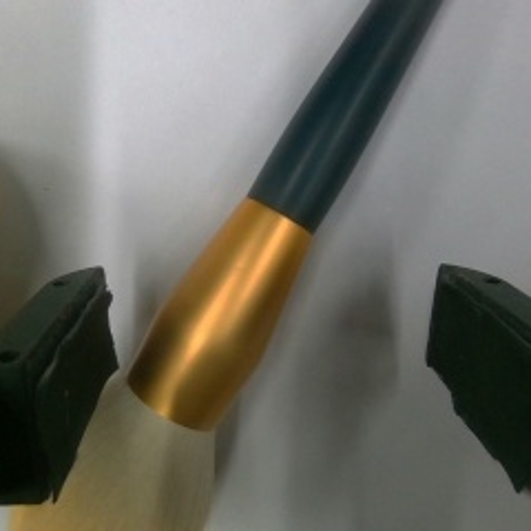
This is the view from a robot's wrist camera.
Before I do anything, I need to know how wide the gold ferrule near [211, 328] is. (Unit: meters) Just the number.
0.021
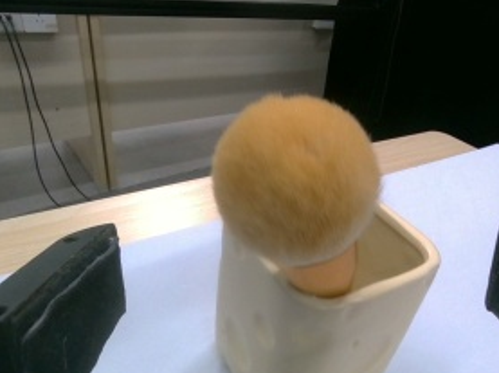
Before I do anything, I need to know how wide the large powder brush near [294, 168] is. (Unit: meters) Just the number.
0.044
